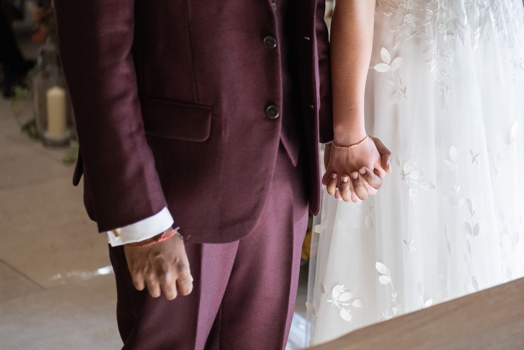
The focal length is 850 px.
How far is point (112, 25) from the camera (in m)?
1.08
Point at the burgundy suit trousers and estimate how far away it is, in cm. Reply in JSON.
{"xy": [227, 281], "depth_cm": 127.7}
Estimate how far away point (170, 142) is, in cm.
116.9
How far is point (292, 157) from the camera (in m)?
1.25
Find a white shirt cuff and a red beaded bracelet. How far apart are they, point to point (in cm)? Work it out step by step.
White shirt cuff: at (141, 229), depth ≈ 112.0 cm
Red beaded bracelet: at (160, 238), depth ≈ 112.8 cm
Offset across the image ≈ 2.7 cm
Depth offset = 112.8 - 112.0 = 0.8 cm
Distance = √(offset across the image² + depth offset²) = √(2.7² + 0.8²) = 2.8 cm
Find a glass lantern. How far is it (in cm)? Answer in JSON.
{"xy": [51, 98], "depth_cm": 303.7}
